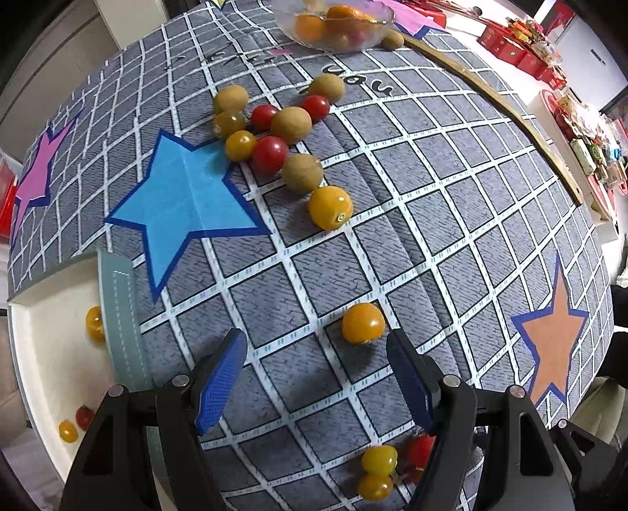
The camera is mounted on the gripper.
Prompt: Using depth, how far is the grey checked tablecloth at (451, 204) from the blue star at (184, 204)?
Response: ~18.2 centimetres

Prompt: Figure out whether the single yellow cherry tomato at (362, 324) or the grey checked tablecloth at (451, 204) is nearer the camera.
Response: The single yellow cherry tomato

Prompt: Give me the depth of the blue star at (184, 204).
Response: ~13.9 centimetres

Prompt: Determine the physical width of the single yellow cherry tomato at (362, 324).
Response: ~2.3 centimetres

